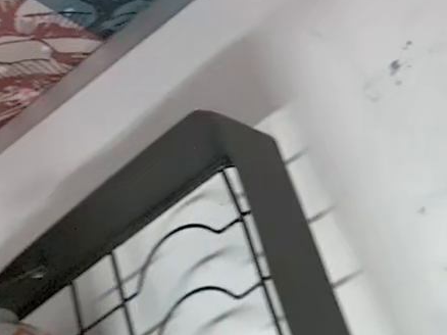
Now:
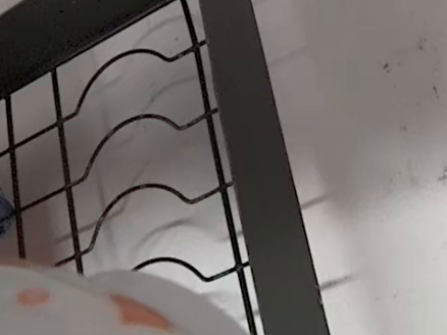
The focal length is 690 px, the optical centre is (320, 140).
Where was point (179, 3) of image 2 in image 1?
[219, 176]
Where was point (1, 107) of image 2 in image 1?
[67, 293]
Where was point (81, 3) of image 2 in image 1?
[130, 192]
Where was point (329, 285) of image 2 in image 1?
out of view
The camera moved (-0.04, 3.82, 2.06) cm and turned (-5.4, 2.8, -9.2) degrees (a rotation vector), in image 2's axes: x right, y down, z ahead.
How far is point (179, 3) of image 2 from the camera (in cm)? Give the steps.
Same point in image 1: (219, 176)
Lens distortion: small, but non-square pixels can throw off triangulation
Depth by eye ≈ 35.3 cm
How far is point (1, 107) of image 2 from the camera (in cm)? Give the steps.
Same point in image 1: (67, 293)
Lens distortion: small, but non-square pixels can throw off triangulation
Depth by eye ≈ 39.5 cm
